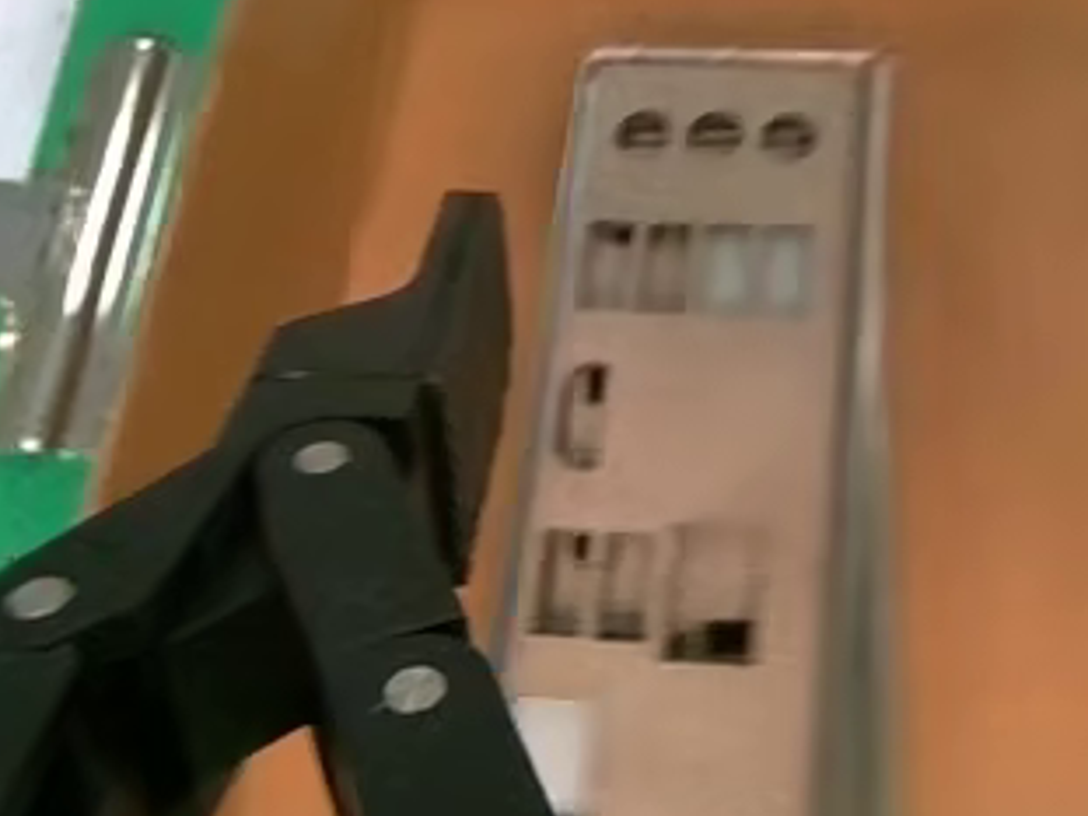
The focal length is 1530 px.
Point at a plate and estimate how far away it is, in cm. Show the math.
Pixel: (722, 383)
Edges: (520, 482), (884, 485)
Size in pixels = sqrt((884 - 520)^2 + (485 - 482)^2) = 364 px
Real size: about 5.0 cm
Distance from the camera = focal length * real size / size in pixels = 1530 * 5.0 / 364 = 21.0 cm
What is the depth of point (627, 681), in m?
0.20
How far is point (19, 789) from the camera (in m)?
0.09
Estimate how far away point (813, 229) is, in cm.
22.4
